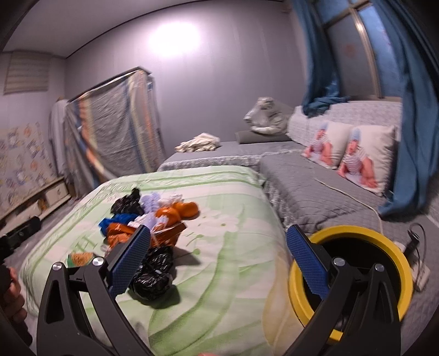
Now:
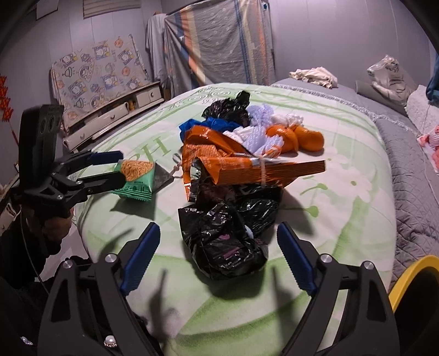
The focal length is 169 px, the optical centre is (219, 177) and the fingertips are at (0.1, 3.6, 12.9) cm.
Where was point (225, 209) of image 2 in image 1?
[142, 263]
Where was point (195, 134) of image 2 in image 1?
[112, 229]
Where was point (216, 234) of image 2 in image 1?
[140, 273]
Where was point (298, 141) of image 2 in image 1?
[179, 213]
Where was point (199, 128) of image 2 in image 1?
[113, 224]
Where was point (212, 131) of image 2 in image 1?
[121, 224]
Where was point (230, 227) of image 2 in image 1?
[146, 269]
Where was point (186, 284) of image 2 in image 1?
[139, 310]
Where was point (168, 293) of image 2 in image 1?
[131, 317]
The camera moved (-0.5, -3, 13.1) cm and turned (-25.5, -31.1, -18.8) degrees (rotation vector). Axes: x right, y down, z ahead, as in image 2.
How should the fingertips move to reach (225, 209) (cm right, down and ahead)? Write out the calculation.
In image 1: (142, 263)
Lens distortion: too large to triangulate
Depth by eye ≈ 13.0 cm
Right of the camera = (x − centre x) × depth / focal length = (225 − 219) × 13.0 / 169 = 0.5 cm
Down from the camera = (y − centre y) × depth / focal length = (209 − 177) × 13.0 / 169 = 2.5 cm
Offset = (right, down, depth) − fingertips = (0.5, 2.5, 13.0) − (0.1, 3.6, 12.9) = (0.4, -1.1, 0.1) cm
Would the fingertips close on that exact spot? maybe
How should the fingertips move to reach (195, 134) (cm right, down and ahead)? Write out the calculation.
In image 1: (112, 229)
Lens distortion: too large to triangulate
Depth by eye ≈ 18.0 cm
Right of the camera ≈ -2.6 cm
Down from the camera ≈ -4.8 cm
Offset = (right, down, depth) − fingertips = (-2.6, -4.8, 18.0) − (0.1, 3.6, 12.9) = (-2.7, -8.4, 5.1) cm
Would the fingertips close on that exact spot? no
